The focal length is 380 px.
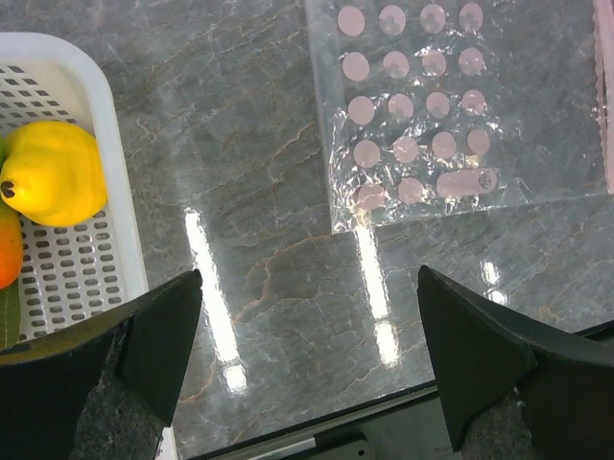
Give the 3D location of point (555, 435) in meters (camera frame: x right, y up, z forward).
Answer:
(0.044, -0.037, 0.067)

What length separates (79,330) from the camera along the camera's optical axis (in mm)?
88

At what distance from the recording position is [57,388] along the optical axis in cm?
6.5

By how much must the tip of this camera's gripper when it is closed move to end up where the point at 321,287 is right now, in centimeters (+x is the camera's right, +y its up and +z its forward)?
(1.1, -3.5, 21.8)

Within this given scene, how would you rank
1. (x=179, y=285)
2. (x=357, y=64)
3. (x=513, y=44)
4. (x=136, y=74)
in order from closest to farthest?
(x=179, y=285)
(x=136, y=74)
(x=357, y=64)
(x=513, y=44)

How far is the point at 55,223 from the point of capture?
272 mm

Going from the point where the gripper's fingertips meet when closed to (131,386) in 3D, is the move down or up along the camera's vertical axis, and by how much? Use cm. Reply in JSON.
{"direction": "down", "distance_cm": 2.0}

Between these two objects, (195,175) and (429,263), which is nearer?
(195,175)

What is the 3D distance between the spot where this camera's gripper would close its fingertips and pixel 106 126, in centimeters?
16.3

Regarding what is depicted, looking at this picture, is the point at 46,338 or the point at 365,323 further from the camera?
the point at 365,323

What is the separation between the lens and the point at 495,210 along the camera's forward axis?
1.299 feet

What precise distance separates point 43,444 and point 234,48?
334 mm

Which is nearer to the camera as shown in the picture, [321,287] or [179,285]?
[179,285]

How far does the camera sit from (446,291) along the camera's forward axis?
0.385ft

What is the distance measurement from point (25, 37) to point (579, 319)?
1.844ft

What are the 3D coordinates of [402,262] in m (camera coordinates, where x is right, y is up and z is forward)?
(0.091, -0.031, 0.381)

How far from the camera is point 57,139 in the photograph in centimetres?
25.8

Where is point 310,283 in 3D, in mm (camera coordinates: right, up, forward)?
(-2, -50, 365)

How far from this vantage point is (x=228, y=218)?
1.130 ft

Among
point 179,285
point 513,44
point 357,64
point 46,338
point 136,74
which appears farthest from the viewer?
point 513,44

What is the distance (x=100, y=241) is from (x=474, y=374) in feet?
1.042

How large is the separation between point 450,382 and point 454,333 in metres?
0.016

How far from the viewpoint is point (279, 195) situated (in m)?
0.351

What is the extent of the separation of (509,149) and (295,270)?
0.258 meters

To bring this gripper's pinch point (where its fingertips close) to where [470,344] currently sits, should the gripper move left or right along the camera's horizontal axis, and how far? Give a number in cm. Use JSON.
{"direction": "right", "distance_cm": 4.4}

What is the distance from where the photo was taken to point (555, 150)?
0.403m

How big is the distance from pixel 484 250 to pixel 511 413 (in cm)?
34.8
